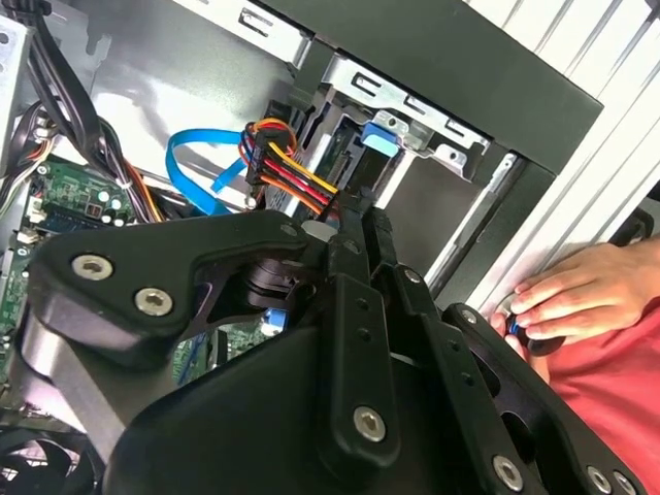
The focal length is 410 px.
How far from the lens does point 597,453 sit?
86 mm

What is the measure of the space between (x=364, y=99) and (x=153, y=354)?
131 mm

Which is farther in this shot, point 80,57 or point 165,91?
point 165,91

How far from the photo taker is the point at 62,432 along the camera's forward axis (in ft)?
1.182

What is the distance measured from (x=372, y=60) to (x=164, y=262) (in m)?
0.115

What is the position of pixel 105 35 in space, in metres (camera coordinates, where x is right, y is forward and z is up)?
(-0.126, 0.229, 0.118)

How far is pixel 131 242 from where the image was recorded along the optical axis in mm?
81

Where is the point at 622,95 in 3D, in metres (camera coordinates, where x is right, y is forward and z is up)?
(0.276, 0.379, 0.140)

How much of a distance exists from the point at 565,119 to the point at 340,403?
0.574 feet

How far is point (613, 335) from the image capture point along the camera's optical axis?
0.627 m

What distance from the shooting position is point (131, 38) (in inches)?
11.12

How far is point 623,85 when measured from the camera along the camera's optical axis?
375 millimetres

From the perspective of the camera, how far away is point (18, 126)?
0.218 meters

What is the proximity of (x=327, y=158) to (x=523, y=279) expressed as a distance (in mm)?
357

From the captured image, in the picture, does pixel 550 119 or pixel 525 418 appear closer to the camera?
pixel 525 418

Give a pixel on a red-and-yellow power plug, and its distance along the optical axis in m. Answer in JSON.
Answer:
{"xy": [279, 166], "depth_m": 0.163}

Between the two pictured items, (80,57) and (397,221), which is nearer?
(80,57)

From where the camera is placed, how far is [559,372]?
2.181 ft
